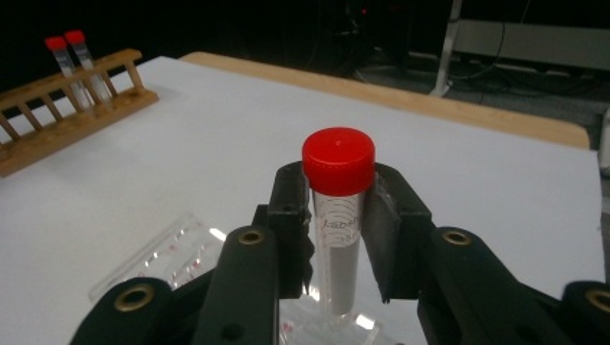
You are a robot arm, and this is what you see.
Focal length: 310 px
* **farther target (the spot at pixel (327, 30), the spot at pixel (311, 97)):** the spot at pixel (327, 30)
* **camera distance the spot at pixel (207, 48) minus the spot at pixel (492, 134):** 1.27 m
* **far object the spot at pixel (517, 240) vs the spot at pixel (68, 154):** the spot at pixel (68, 154)
* **distance between the spot at pixel (207, 48) and the spot at pixel (327, 30):** 0.64 m
* **sensor-to-spot at pixel (281, 120) distance:** 0.46 m
* **Euclidean distance the spot at pixel (311, 97) to the spot at pixel (492, 134):** 0.26 m
